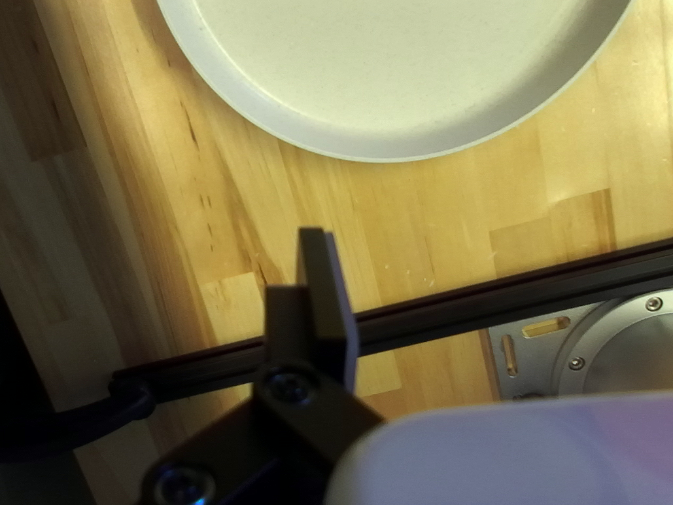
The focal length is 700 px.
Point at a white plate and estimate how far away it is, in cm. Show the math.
Location: (389, 15)
Edge pixels: (169, 24), (616, 24)
Size in pixels = 616 - 169 = 447 px
Physical size ≈ 22.5 cm
Depth = focal length * physical size / size in pixels = 700 * 22.5 / 447 = 35.2 cm
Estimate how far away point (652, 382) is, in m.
0.36
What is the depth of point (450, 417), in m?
0.08
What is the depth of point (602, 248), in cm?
40.7
